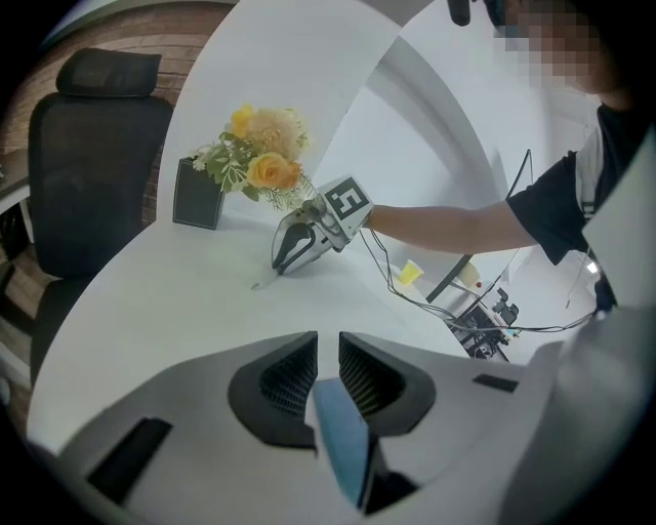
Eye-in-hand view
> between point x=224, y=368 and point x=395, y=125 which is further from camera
point x=395, y=125
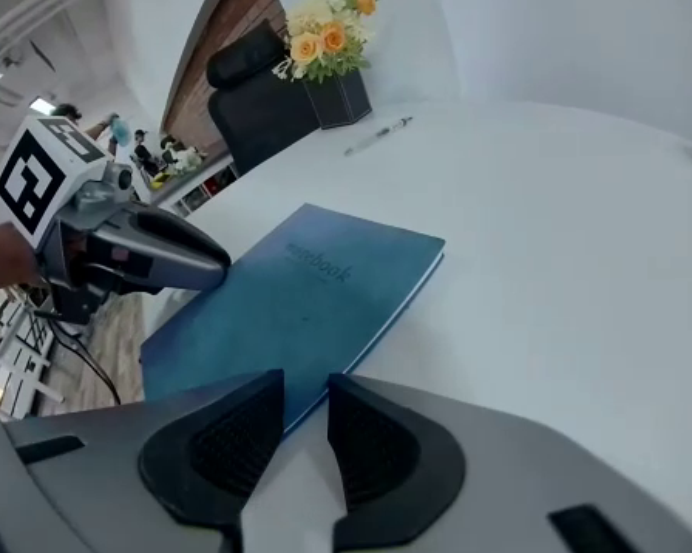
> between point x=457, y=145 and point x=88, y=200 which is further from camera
point x=457, y=145
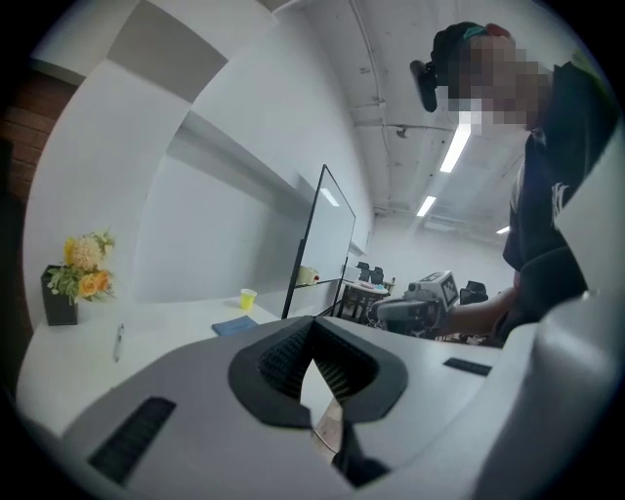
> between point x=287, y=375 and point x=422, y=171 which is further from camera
point x=422, y=171
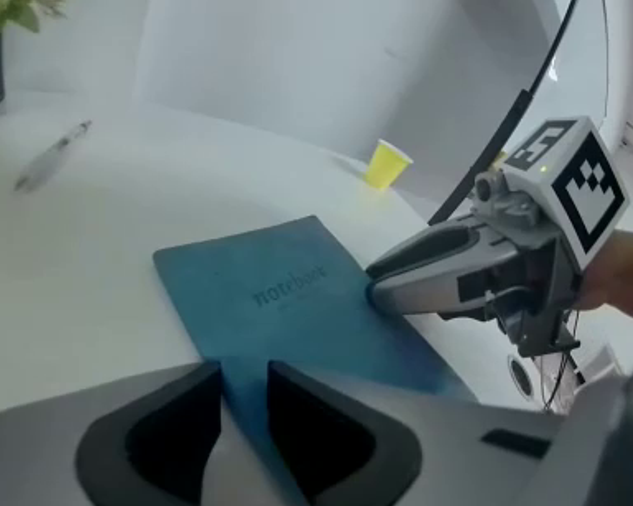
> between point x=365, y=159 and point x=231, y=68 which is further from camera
point x=365, y=159
